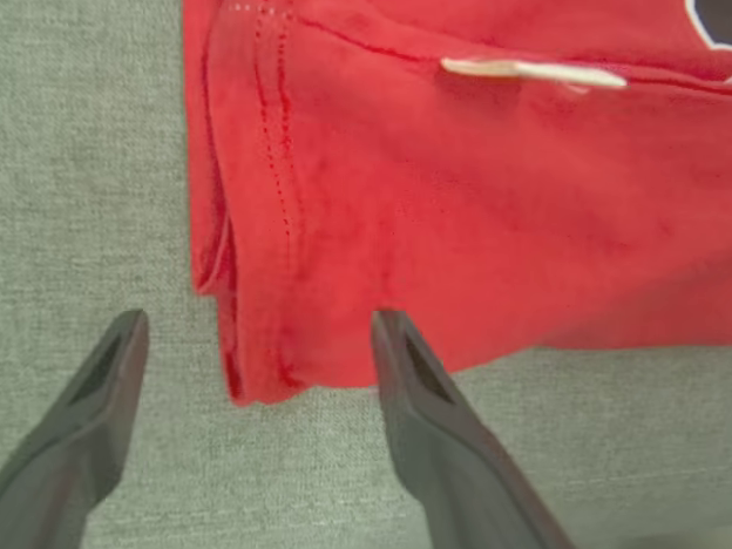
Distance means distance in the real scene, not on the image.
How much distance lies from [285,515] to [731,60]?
170mm

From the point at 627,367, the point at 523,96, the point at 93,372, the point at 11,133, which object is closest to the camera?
the point at 93,372

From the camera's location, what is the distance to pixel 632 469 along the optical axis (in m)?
0.174

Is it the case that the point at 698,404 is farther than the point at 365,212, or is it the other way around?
the point at 698,404

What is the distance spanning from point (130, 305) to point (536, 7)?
128mm

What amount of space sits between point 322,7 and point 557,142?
0.218 ft

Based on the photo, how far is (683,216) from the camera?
0.163 m

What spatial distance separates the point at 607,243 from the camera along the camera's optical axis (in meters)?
0.156

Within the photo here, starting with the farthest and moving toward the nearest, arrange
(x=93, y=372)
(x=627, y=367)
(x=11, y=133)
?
1. (x=627, y=367)
2. (x=11, y=133)
3. (x=93, y=372)

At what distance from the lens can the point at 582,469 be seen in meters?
0.168

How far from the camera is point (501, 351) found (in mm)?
153

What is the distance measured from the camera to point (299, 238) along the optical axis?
13.0 centimetres

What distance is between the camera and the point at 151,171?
12.5 cm

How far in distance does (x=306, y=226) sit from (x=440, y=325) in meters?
0.041

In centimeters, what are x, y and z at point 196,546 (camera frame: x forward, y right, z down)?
(13.3, -4.0, 6.5)

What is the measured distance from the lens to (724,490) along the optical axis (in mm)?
189

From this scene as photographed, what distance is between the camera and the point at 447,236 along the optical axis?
0.145 metres

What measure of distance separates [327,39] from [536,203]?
0.064 metres

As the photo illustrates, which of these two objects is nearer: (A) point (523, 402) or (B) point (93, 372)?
(B) point (93, 372)

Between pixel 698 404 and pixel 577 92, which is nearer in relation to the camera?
pixel 577 92

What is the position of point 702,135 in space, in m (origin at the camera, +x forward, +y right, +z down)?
(0.165, 0.086, -0.036)

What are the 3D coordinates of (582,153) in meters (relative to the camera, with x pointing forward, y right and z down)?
(0.154, 0.053, -0.030)
